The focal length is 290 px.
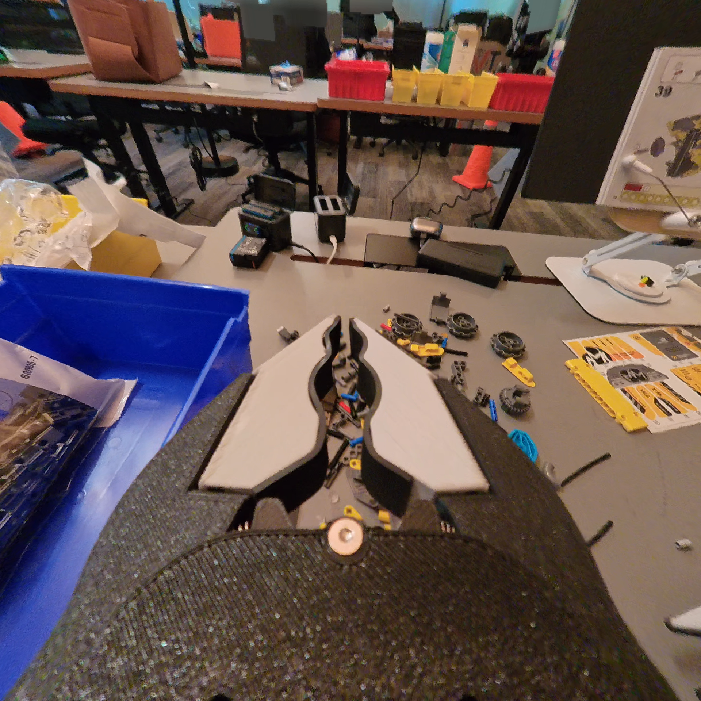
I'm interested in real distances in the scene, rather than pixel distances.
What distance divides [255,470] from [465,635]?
4.7 cm

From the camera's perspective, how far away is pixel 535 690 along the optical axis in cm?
3.7

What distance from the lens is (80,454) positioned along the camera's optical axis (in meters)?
0.244

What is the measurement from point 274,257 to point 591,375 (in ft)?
1.479

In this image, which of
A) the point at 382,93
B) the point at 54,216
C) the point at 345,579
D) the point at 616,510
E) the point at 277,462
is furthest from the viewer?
the point at 382,93

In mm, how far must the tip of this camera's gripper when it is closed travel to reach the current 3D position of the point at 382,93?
1619

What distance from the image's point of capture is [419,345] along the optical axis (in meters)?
0.343

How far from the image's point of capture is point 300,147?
10.778 feet

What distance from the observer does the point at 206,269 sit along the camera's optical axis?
435mm

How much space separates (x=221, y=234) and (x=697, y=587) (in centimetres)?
66.5

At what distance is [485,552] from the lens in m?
0.050

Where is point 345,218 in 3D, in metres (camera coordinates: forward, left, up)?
(0.484, 0.009, 0.216)

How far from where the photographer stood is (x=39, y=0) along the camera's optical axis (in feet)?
6.052

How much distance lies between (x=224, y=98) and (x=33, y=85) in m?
0.957

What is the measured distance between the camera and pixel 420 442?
7.4 cm

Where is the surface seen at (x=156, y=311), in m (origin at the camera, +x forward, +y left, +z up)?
(0.262, 0.173, 0.035)

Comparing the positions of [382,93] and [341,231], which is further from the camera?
[382,93]

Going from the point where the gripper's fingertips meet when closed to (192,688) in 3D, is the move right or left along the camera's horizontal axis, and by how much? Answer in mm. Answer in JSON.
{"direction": "left", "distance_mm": 20}

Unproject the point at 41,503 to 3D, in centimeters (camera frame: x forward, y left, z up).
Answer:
(21.8, 22.9, -11.3)

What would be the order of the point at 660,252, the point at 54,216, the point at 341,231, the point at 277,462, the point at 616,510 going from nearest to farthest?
1. the point at 277,462
2. the point at 616,510
3. the point at 54,216
4. the point at 341,231
5. the point at 660,252

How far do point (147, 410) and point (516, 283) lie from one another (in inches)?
19.97

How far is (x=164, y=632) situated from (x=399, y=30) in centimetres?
403.2

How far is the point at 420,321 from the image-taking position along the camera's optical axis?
1.186 ft

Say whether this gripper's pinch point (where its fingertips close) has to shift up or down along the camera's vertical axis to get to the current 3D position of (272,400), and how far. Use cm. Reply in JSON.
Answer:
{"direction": "down", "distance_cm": 2.9}

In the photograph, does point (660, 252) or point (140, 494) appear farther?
point (660, 252)

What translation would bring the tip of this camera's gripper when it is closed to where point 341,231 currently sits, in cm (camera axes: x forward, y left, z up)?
(34.4, 1.5, 18.7)

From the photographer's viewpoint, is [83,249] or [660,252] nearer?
[83,249]
